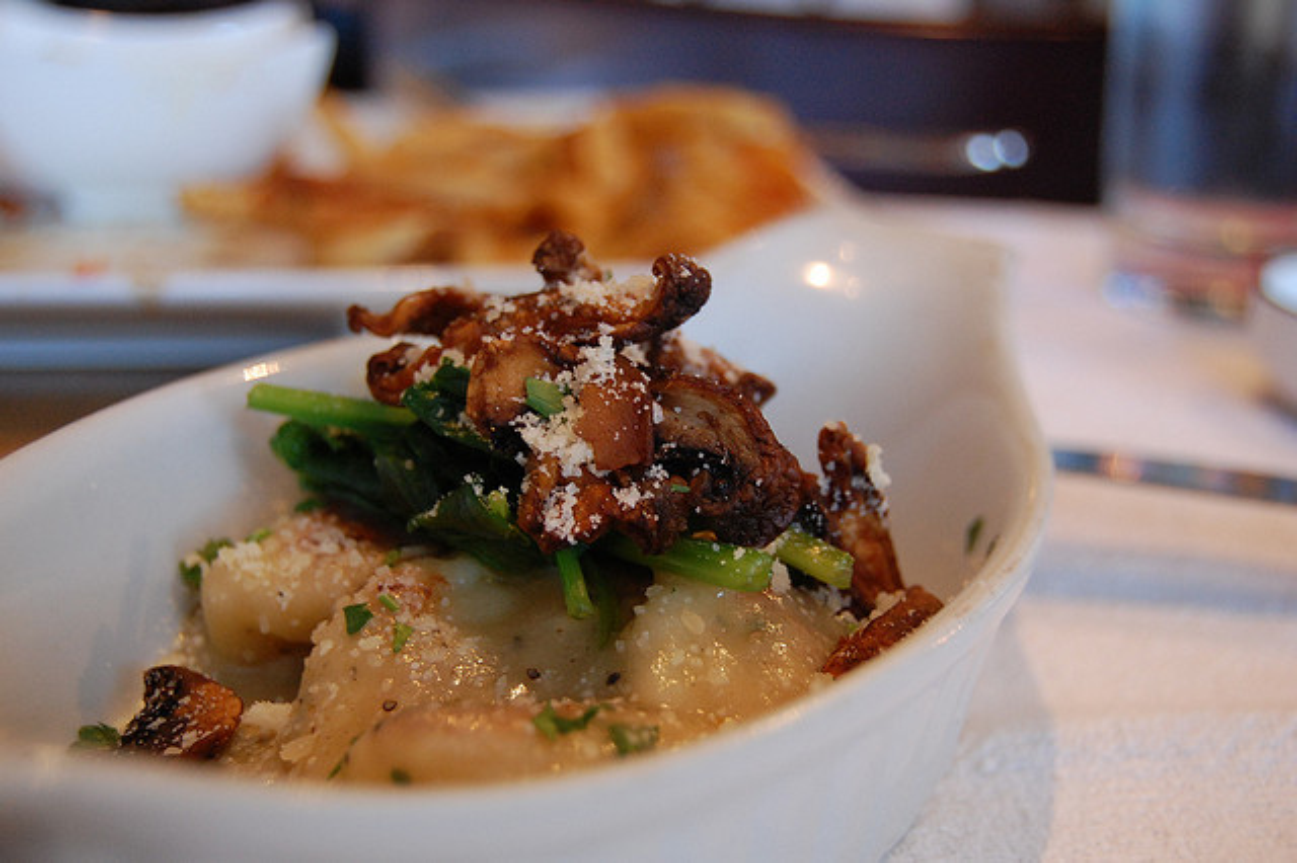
Can u tell how long the fried food on plate at (531,183) is
(1) 17.5 cm (2) 11.8 cm (3) 26.0 cm (4) 8.0 cm
(1)

The fried food on plate at (531,183) and the crisp mushroom piece at (183,714): distance?
(1) 58.9 cm (2) 222.1 cm (3) 30.3 cm (4) 114.4 cm
(3)

For my lab report, what is the width of the crisp mushroom piece at (183,714)?
1.5 cm

Figure out whether the crisp mushroom piece at (183,714) or the fried food on plate at (531,183) is nearer the camera.
(1) the fried food on plate (2) the crisp mushroom piece
(2)

